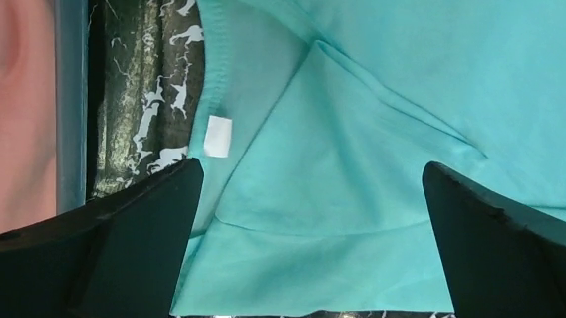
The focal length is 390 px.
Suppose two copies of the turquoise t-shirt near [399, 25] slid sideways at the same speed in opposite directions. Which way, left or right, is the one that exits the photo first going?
right
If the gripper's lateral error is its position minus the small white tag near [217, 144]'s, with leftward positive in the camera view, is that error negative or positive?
negative
